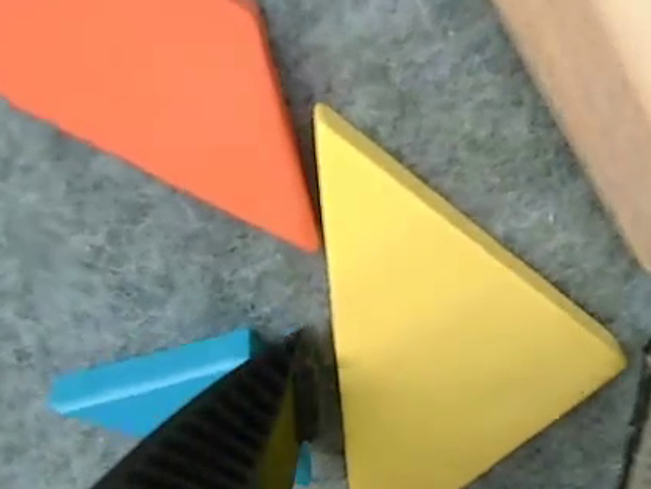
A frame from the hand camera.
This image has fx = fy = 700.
I wonder if the spot at [189, 324] is further away from the camera than the spot at [178, 452]. Answer yes or no.
Answer: yes
Does the spot at [511, 139] sit beyond the 8 centimetres mark from the camera? Answer yes or no.
Answer: yes
Tell me: the spot at [249, 319] or the spot at [637, 49], which is nearer the camera?
Answer: spot at [637, 49]
If you stretched a string from the spot at [189, 324] straight to the spot at [347, 458], how long would it be? Answer in centimetres. Digits only.
Answer: 4
